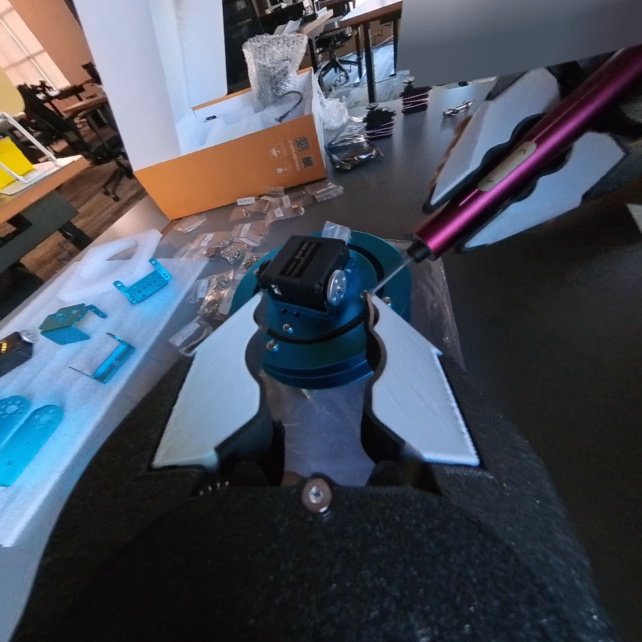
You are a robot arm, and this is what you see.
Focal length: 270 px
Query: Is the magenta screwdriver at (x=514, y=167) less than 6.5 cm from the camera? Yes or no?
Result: No
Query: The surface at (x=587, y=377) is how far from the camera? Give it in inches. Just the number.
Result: 6.9
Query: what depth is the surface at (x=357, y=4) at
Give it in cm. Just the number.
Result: 318.2
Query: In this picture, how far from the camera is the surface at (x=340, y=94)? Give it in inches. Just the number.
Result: 131.6
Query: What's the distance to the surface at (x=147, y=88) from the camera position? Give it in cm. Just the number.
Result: 33.4
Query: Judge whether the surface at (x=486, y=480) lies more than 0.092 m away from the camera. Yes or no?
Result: No
